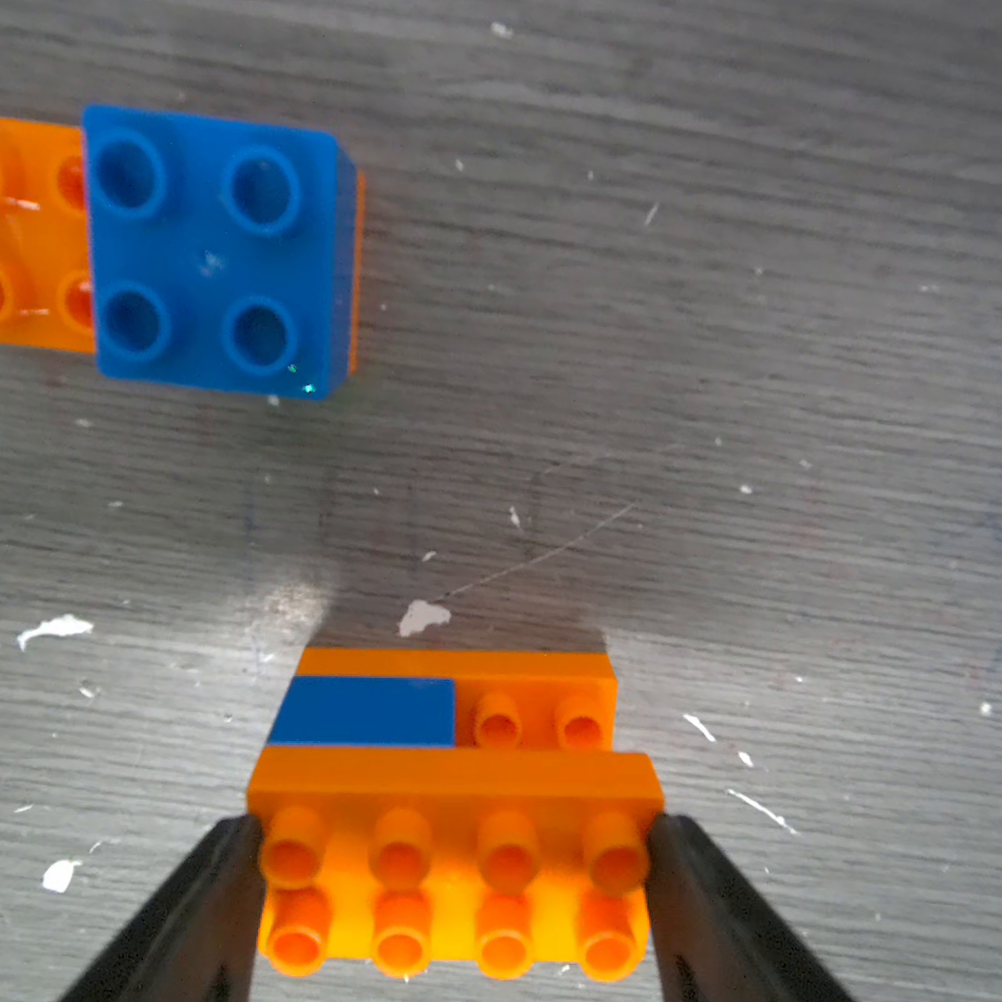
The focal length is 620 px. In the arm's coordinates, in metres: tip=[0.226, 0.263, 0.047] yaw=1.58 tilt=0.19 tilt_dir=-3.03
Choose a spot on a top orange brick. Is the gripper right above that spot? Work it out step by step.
Top orange brick: at (457, 903)
Spot straight below the gripper: (482, 843)
Gap right in the image ≈ -0.004 m
Gap up in the image ≈ -0.004 m
Image right, in the arm's axes = (cos(yaw), sin(yaw)) = (cos(1.58), sin(1.58)) = (-0.009, 1.000)
Image up, in the arm's axes = (-sin(yaw), cos(yaw)) = (-1.000, -0.009)
Move = gap right * image right + gap up * image up = -0.004 * (-0.009, 1.000) + (-0.004) * (-1.000, -0.009) = (0.004, -0.004) m
Target = tip + move = (0.226, 0.263) + (0.004, -0.004) = (0.230, 0.259) m
Length of the move = sqrt(0.004^2 + (-0.004)^2) = 0.006 m
Lined up (within 0.02 m)? 0.006 < 0.02, so yes
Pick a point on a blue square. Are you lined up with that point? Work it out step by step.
Blue square: at (210, 247)
Spot straight below the gripper: (482, 843)
Gap right in the image ≈ -0.036 m
Gap up in the image ≈ 0.081 m
Image right, in the arm's axes = (cos(yaw), sin(yaw)) = (cos(1.58), sin(1.58)) = (-0.009, 1.000)
Image up, in the arm's axes = (-sin(yaw), cos(yaw)) = (-1.000, -0.009)
Move = gap right * image right + gap up * image up = -0.036 * (-0.009, 1.000) + 0.081 * (-1.000, -0.009) = (-0.081, -0.037) m
Target = tip + move = (0.226, 0.263) + (-0.081, -0.037) = (0.145, 0.226) m
Length of the move = sqrt((-0.081)^2 + (-0.037)^2) = 0.089 m
Lined up (within 0.02 m)? 0.089 >= 0.02, so no
